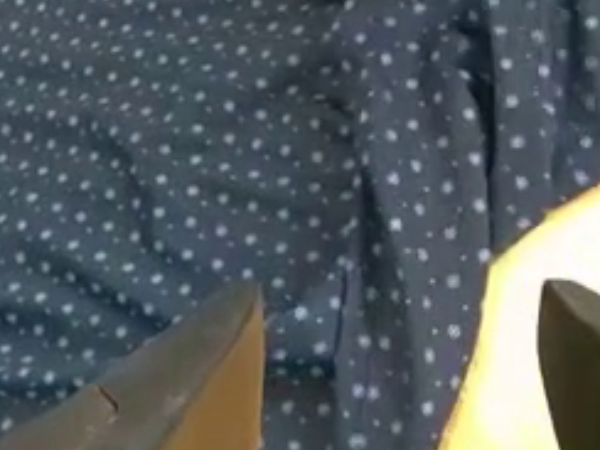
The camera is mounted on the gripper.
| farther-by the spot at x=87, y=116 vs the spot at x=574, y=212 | 9cm |
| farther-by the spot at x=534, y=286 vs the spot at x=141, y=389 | 23cm |
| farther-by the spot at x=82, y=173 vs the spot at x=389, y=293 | 8cm |
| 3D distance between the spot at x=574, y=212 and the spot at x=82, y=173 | 23cm |
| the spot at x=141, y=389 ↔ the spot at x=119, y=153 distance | 33cm |
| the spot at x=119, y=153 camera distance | 39cm |
